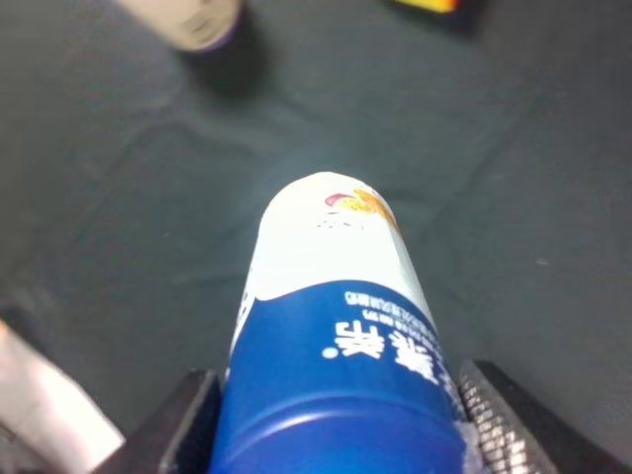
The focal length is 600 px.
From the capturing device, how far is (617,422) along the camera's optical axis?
0.361 metres

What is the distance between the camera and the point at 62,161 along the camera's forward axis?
17.00 inches

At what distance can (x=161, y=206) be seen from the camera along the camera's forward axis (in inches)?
16.62

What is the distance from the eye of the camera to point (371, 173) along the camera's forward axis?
41.1cm

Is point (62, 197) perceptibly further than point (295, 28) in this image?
Yes

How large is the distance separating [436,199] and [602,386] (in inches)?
5.95

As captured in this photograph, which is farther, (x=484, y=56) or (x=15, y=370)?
(x=15, y=370)

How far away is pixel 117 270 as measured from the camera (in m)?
0.434

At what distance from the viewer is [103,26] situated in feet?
1.386

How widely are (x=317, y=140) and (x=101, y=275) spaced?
0.182 metres

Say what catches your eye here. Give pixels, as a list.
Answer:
- bottle (331, 297)

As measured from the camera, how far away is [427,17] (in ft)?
1.349

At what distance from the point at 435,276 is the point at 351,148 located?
0.105 metres

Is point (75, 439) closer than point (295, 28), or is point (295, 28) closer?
point (295, 28)

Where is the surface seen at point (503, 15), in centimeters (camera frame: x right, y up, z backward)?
(12.2, 14.8, -40.3)

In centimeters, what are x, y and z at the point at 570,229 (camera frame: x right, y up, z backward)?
(15.7, 0.6, -37.9)

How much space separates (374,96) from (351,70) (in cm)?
2.4

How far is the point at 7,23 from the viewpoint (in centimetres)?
44.0
